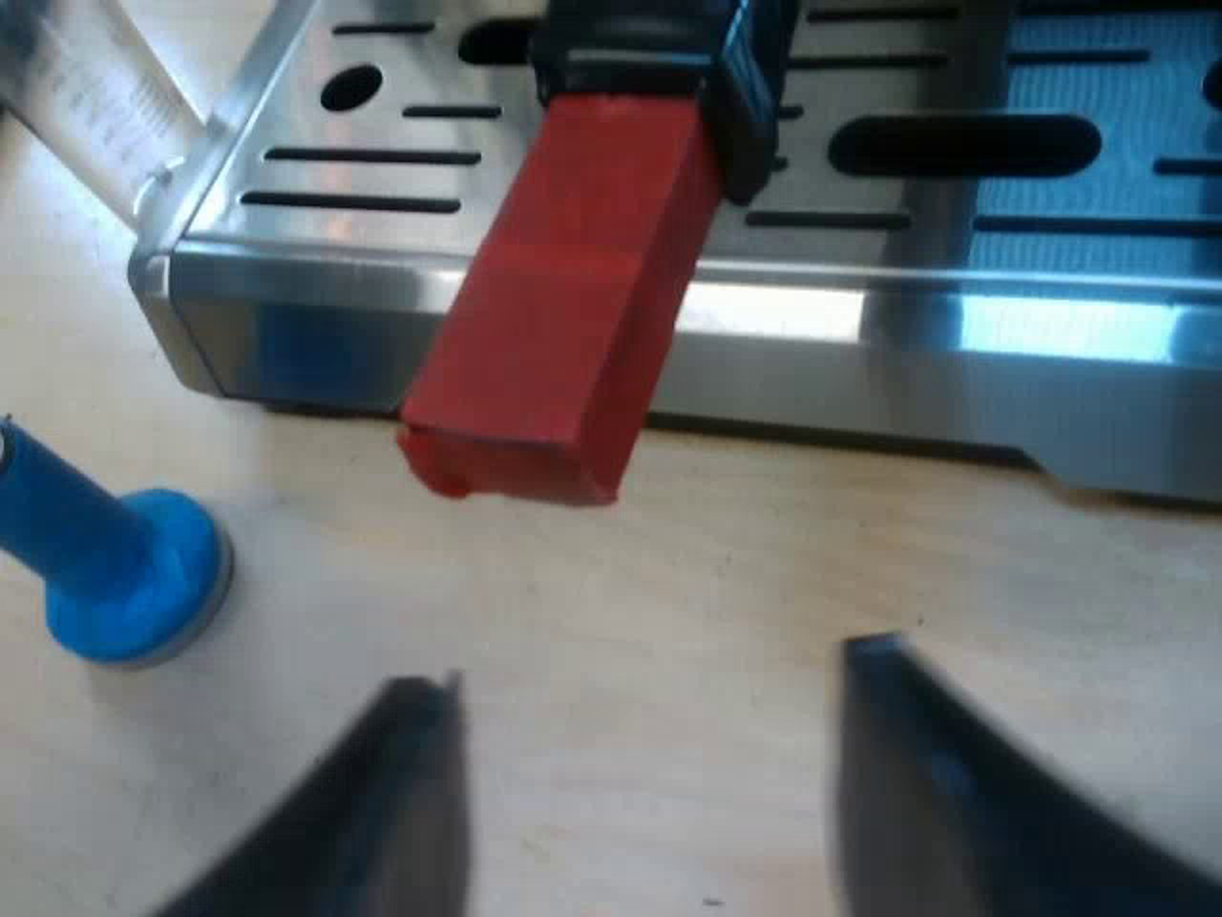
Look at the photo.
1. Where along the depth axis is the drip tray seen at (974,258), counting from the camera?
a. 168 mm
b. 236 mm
b. 236 mm
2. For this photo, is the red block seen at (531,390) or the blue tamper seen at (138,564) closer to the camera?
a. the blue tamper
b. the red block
b. the red block
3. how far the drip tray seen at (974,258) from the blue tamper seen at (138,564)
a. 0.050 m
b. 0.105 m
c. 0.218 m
c. 0.218 m
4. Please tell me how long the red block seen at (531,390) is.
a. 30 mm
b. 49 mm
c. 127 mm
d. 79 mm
b. 49 mm
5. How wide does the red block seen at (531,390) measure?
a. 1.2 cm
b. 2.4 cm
b. 2.4 cm
